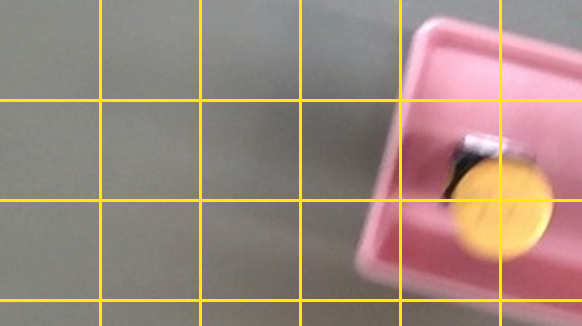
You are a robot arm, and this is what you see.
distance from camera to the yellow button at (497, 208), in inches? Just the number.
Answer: 12
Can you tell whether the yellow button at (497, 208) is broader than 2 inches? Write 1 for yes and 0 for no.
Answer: 0
